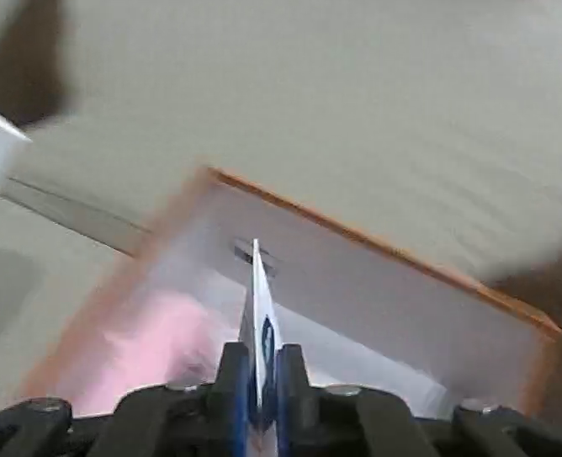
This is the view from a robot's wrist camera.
hey which is further back, the point at x=405, y=114 or the point at x=400, y=452

point at x=405, y=114

Is the point at x=533, y=444 more remote from the camera than the point at x=426, y=60?

No.

Find the distance between the point at x=395, y=37 and the camera. Answer in centimeters.

61.8

What is the true 3D distance from the point at x=533, y=444 to the point at x=405, y=114? Answer in centimeters.

49.3

Report the depth value at the point at x=461, y=220. Answer in centimeters.

47.6

What's the distance between the point at x=461, y=220 and the point at x=426, y=60? Answer in centimeters.

20.1

How far off is the point at x=25, y=282 from whoever took this picture? Answer in centimeters.

42.3

